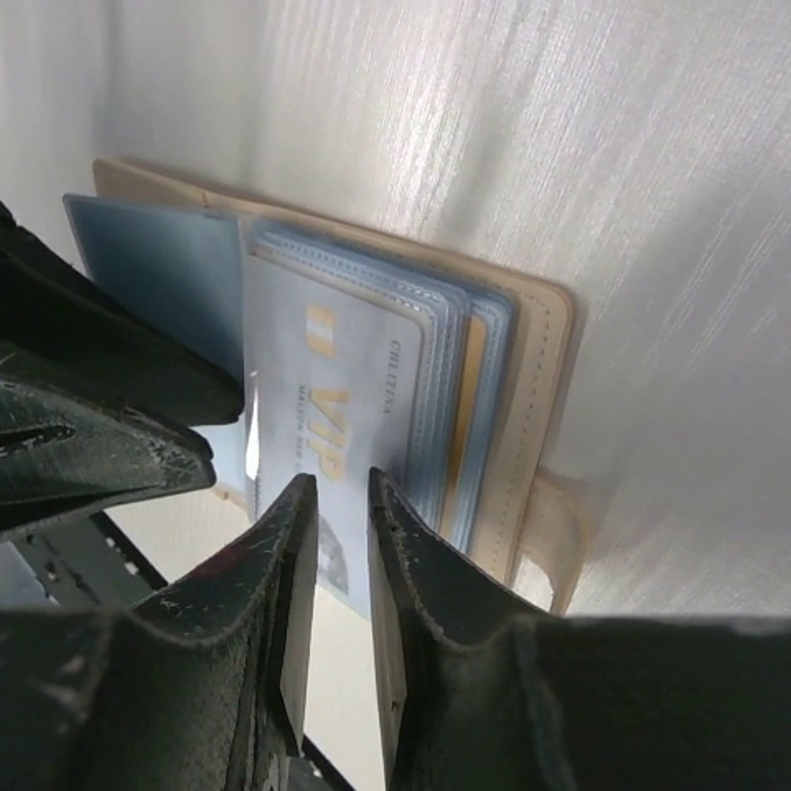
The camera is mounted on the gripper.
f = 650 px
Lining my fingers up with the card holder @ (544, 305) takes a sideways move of 4 cm to the right.
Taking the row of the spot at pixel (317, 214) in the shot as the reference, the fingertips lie below it.
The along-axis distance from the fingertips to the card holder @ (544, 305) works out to 1 cm.
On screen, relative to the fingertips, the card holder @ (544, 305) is higher.
